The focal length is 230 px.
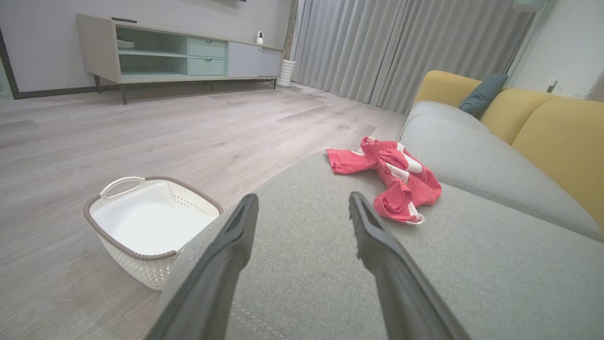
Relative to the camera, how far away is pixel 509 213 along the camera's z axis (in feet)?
1.389

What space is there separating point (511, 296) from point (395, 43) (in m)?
3.854

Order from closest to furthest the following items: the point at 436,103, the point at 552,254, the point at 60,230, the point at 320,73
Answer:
the point at 552,254
the point at 60,230
the point at 436,103
the point at 320,73

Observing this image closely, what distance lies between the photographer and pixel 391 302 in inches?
2.58

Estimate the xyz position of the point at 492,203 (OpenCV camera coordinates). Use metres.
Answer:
(0.387, 0.048, 0.457)

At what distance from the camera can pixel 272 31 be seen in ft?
10.071

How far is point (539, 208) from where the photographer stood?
59.2cm

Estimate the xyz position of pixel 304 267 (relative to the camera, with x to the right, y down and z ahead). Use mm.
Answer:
(2, 95, 250)

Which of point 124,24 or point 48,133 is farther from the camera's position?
point 124,24

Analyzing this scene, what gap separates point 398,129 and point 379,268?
2726mm

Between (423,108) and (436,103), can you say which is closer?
(423,108)

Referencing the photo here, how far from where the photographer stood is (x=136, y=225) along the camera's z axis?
0.562 m

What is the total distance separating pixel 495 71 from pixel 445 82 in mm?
1147

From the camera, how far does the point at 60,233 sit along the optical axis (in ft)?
2.038

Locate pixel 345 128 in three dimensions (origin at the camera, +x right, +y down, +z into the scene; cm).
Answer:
(40.4, -48.7, 215.6)

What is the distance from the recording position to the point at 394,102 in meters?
3.576

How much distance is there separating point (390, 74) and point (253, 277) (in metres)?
3.899

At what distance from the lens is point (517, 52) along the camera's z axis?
106.46 inches

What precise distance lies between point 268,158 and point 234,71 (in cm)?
152.4

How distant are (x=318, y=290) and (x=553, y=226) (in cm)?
49.5

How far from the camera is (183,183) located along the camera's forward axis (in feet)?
2.163

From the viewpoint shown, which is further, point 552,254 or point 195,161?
point 195,161

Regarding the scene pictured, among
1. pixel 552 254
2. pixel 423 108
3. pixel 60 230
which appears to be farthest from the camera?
pixel 423 108
